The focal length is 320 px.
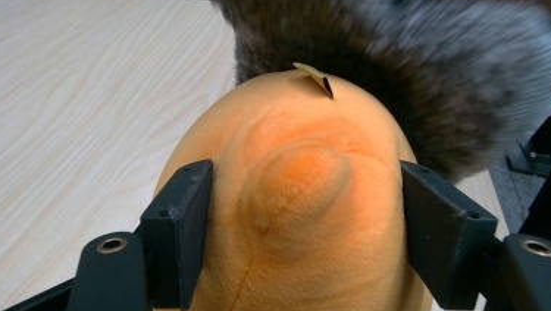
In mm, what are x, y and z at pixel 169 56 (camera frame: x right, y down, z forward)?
(-111, -104, 335)

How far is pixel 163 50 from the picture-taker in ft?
1.123

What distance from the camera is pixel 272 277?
0.246 feet

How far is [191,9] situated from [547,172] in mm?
1315

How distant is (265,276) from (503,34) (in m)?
0.103

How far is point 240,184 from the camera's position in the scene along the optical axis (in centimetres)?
8.4

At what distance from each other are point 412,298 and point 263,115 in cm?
6.3

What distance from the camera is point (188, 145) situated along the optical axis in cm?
10.5

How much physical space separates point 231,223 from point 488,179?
22.9 cm

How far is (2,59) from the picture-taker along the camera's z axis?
31.8cm

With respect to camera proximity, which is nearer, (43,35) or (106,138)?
(106,138)

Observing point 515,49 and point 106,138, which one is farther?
point 106,138

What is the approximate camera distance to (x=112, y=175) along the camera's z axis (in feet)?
0.722

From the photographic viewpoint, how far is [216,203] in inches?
3.38

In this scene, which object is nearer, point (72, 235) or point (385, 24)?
point (385, 24)

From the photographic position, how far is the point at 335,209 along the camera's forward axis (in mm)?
76

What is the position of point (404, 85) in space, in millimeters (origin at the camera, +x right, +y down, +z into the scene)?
(48, -26, 119)

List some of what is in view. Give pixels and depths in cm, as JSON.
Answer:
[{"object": "small tan tag", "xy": [315, 77], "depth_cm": 9.7}, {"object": "plush", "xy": [293, 167], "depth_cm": 7.5}]
